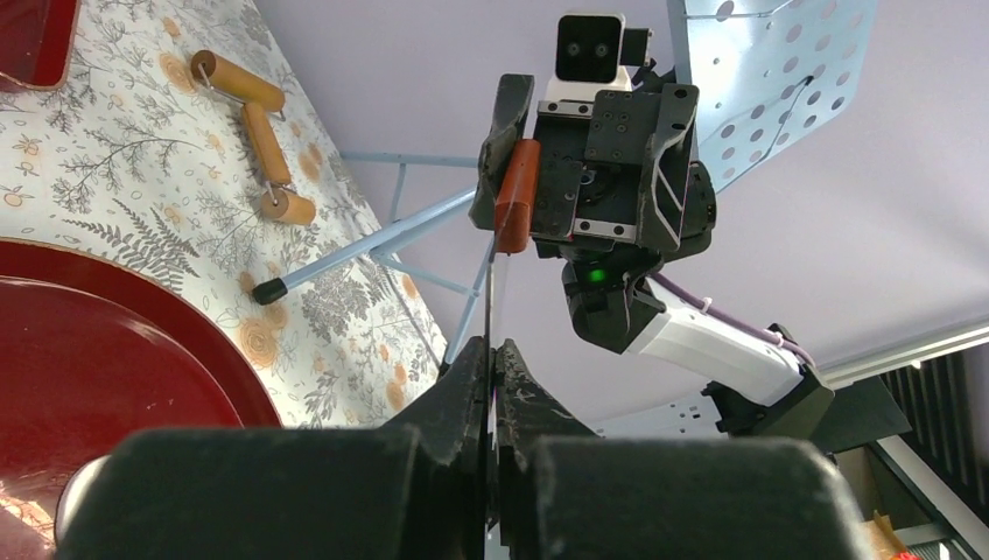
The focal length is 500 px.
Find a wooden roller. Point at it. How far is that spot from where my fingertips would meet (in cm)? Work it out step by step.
Where the fingertips would meet: pixel (489, 348), depth ≈ 14.9 cm
Wooden roller: pixel (228, 76), depth ≈ 49.2 cm
Ahead = object depth − fingertip depth = 49.2 − 14.9 = 34.3 cm
Right of the fingertips ≈ -26.4 cm
Down from the fingertips ≈ -22.5 cm
Total distance = √(ahead² + right² + down²) = √(34.3² + (-26.4)² + (-22.5)²) = 48.8 cm
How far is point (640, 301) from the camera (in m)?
0.41
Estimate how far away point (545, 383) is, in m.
0.92
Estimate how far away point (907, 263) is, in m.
0.77
